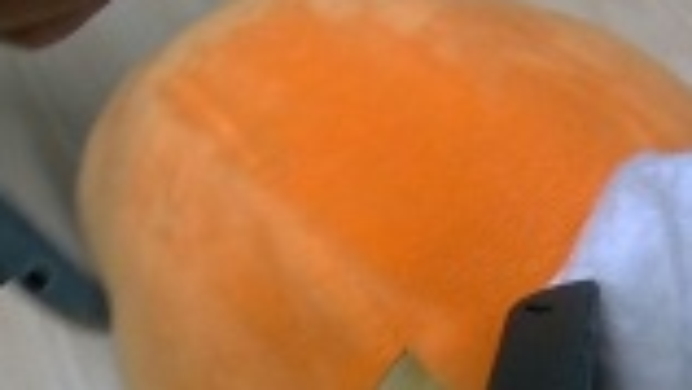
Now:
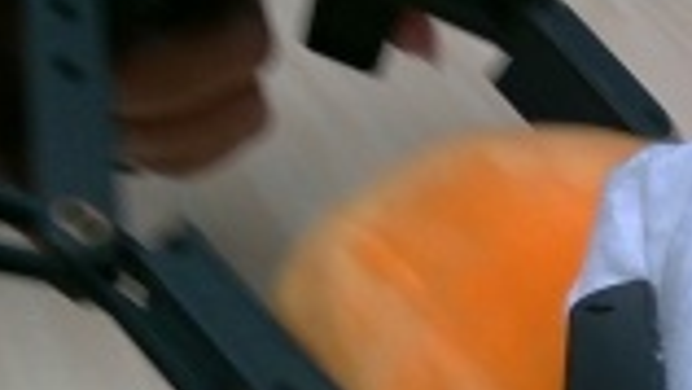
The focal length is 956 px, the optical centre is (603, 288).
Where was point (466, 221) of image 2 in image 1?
[248, 61]
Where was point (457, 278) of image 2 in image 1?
[234, 115]
